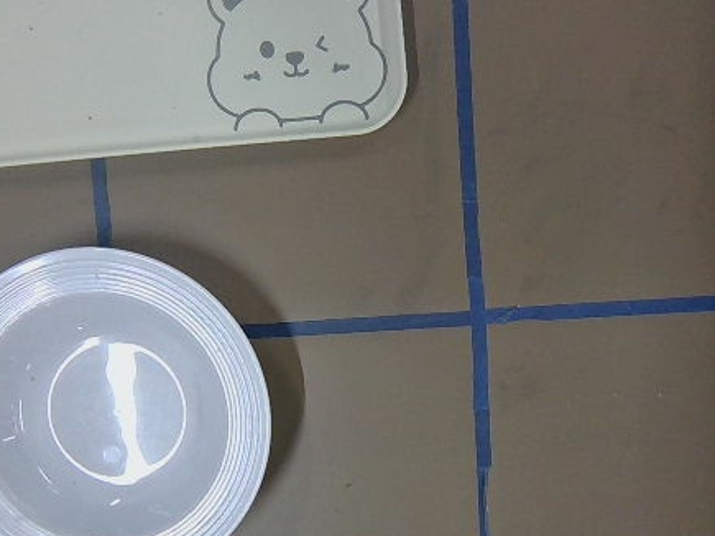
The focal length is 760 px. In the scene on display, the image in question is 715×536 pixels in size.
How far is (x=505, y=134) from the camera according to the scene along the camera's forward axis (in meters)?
0.496

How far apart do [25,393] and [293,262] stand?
0.652ft

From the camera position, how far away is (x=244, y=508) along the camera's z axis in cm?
49.8

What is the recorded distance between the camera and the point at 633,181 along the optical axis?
490 millimetres

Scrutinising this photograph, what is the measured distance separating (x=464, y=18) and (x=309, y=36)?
99mm

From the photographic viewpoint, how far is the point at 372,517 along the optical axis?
1.701 feet

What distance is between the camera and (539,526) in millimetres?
508

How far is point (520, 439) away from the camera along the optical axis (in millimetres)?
506

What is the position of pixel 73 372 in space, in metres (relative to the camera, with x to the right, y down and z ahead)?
(-0.191, 0.071, 0.524)

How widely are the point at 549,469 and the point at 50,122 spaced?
0.404 meters

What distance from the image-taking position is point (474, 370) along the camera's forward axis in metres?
0.506

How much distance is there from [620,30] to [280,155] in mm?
232

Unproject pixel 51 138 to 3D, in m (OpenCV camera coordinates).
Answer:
(-0.200, -0.084, 0.522)

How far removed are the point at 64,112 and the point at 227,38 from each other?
0.386ft

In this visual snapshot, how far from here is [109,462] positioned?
1.727 ft

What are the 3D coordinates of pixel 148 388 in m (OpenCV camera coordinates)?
(-0.140, 0.082, 0.520)

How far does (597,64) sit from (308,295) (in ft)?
0.784

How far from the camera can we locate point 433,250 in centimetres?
50.5
